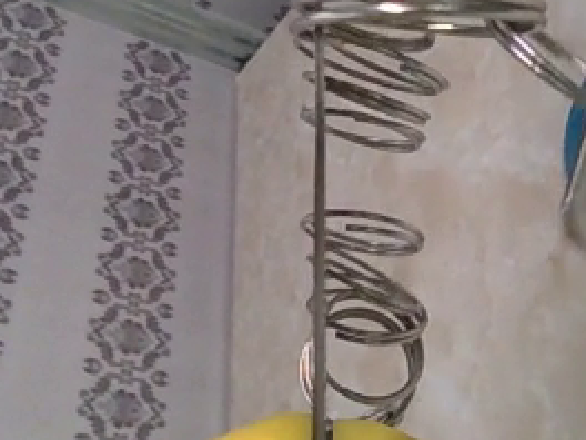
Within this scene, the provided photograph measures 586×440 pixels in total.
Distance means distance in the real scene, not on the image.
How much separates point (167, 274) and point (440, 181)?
0.329 metres

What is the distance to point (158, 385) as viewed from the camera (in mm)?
718

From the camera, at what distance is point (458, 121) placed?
1.688ft

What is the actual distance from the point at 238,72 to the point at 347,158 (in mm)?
333

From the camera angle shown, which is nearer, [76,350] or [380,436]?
[380,436]

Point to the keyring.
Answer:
(378, 321)

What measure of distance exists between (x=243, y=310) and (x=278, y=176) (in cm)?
11.2

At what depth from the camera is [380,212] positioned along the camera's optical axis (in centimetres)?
56.5

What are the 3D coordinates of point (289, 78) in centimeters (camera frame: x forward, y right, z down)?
(75.2, -0.2, -12.3)

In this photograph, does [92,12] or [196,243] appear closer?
[196,243]

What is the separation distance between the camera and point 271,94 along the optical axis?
779 millimetres

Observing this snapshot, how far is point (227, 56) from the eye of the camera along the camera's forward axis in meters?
0.916

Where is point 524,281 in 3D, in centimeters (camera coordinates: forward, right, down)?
(43.0, 11.4, 3.0)

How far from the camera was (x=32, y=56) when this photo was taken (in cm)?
80.9

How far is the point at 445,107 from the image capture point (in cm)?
53.0

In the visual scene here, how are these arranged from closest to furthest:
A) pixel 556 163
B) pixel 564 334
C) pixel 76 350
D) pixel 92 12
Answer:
pixel 564 334, pixel 556 163, pixel 76 350, pixel 92 12

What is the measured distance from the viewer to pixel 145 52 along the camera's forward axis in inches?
34.66

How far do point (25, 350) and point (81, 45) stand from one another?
1.031ft
